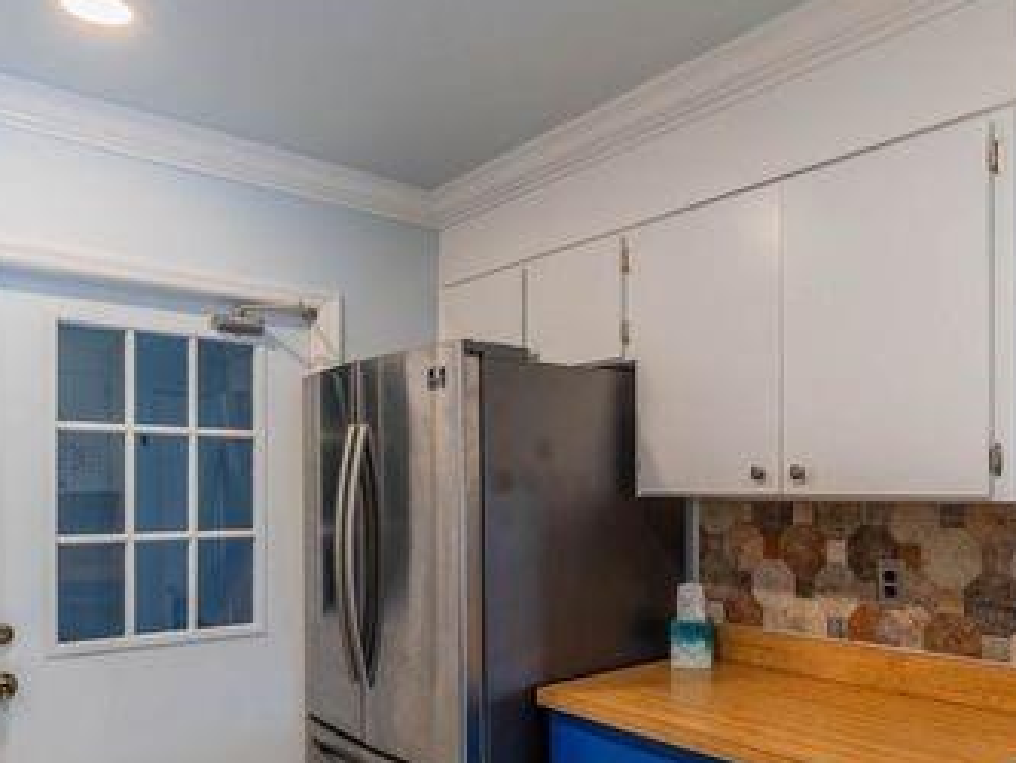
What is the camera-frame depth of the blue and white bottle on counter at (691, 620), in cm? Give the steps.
Edge pixels: (692, 580), (691, 670)
True span across the line of sight ≈ 25.3 cm
Span in pixels = sqrt((692 - 691)^2 + (670 - 580)^2) = 90 px
Focal length ≈ 870 px
Distance from the camera = focal length * true span / span in pixels = 870 * 25.3 / 90 = 244.6 cm
